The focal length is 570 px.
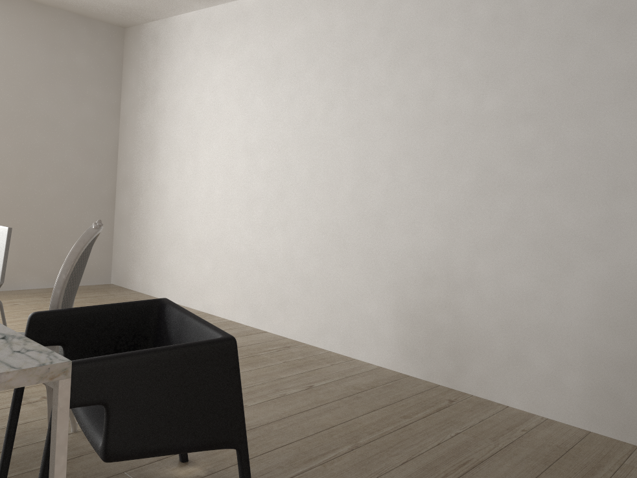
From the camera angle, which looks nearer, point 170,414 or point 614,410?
point 170,414

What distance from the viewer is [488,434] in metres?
2.50

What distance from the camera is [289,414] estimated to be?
8.42ft

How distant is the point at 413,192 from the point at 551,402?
1292mm

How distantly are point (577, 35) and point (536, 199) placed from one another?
2.56 ft

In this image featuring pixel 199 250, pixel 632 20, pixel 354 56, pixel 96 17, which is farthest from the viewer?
pixel 96 17

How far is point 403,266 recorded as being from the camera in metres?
3.30

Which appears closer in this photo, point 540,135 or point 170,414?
point 170,414

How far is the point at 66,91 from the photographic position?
4.96 meters

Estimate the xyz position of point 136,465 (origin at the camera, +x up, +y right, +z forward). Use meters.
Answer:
(-0.78, -0.63, 1.99)

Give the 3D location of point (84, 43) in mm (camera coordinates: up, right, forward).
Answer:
(1713, -2048, 5030)

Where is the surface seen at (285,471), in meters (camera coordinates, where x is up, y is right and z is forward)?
(-0.82, -0.12, 2.03)

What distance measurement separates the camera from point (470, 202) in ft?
9.92

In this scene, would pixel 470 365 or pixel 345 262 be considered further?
pixel 345 262

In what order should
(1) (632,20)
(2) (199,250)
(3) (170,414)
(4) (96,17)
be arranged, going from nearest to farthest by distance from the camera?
(3) (170,414) < (1) (632,20) < (2) (199,250) < (4) (96,17)

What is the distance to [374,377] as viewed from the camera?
3187mm

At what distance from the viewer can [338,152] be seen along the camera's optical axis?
3617mm

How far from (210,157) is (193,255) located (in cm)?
80

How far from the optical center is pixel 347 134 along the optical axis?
3.57 meters

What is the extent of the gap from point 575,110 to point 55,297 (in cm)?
234

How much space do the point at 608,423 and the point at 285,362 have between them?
168 centimetres

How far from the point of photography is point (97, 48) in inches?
202

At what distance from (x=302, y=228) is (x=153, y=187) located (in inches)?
70.6
